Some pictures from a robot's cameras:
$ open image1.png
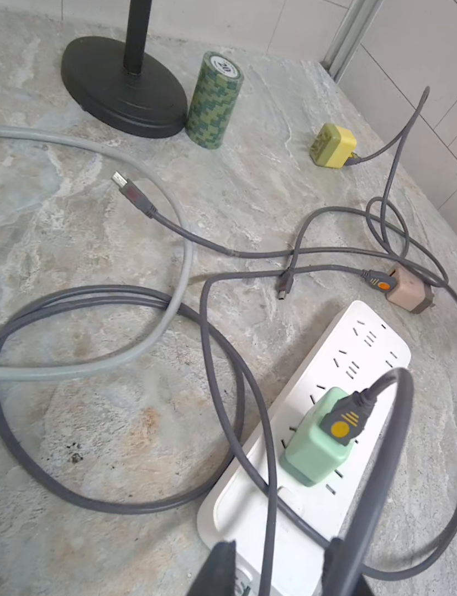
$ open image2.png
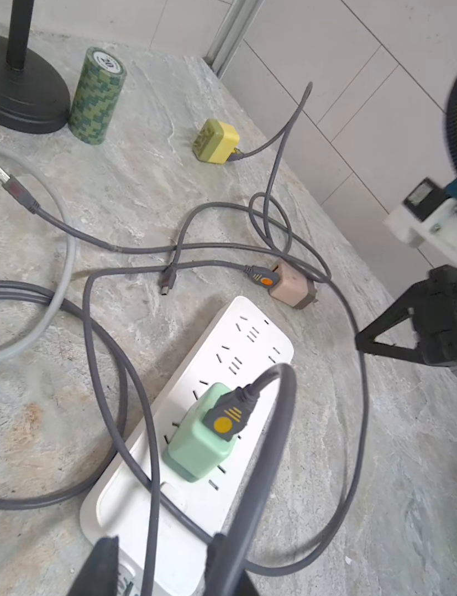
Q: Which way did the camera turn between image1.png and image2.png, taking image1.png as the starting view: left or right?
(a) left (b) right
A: b
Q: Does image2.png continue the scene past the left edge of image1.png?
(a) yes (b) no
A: b
